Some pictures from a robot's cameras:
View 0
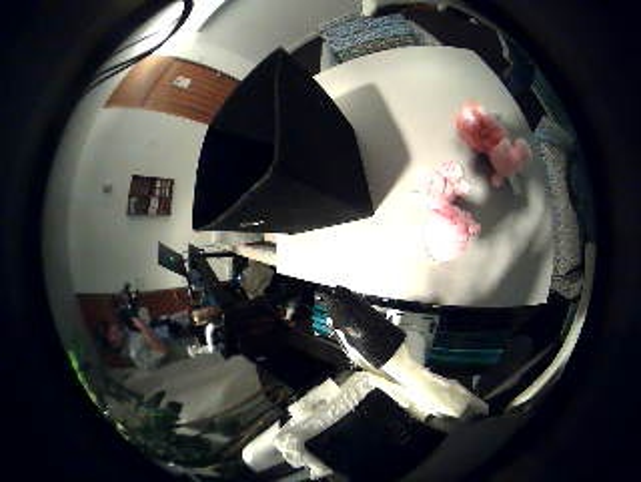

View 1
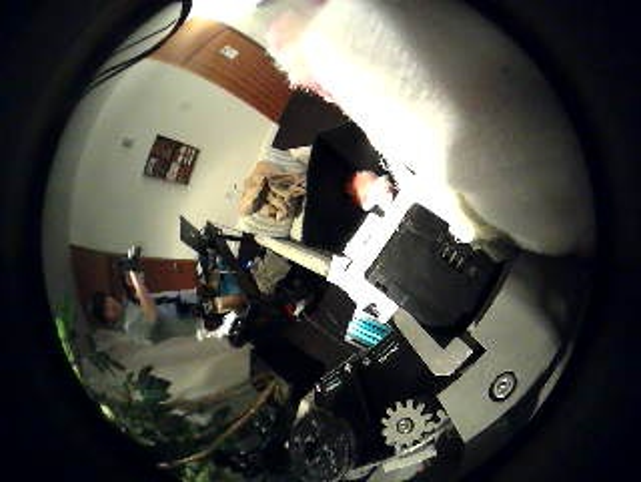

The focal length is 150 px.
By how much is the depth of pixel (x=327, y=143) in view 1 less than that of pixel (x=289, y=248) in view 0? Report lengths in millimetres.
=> 119 millimeters
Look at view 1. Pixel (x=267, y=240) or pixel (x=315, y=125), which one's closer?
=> Pixel (x=267, y=240)
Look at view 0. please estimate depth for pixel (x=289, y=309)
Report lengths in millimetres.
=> 1119 millimeters
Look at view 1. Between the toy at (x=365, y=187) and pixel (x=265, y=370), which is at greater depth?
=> Pixel (x=265, y=370)
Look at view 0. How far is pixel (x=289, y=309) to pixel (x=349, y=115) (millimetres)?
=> 1242 millimeters
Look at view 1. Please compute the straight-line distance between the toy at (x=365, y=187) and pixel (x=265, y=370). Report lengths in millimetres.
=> 1619 millimeters
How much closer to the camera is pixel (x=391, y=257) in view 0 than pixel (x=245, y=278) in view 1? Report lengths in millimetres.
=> 558 millimeters
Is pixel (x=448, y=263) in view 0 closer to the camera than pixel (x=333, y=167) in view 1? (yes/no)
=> Yes
